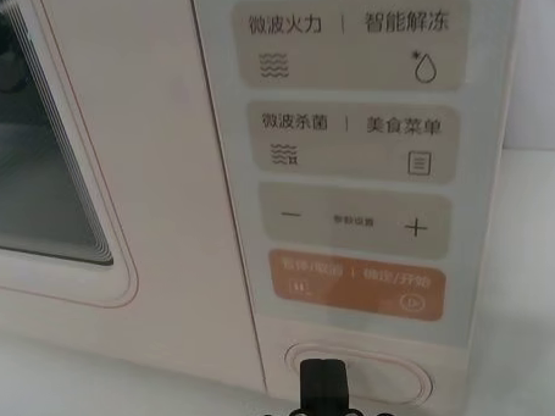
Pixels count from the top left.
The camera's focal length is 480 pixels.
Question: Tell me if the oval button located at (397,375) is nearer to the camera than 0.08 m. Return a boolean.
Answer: False

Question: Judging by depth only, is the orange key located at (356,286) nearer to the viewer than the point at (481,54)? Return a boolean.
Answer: False

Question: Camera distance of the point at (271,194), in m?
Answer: 0.151 m.

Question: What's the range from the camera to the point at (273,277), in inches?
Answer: 6.7 in.

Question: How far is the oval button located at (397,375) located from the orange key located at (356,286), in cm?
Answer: 4.4 cm.

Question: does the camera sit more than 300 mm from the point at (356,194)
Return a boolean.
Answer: False

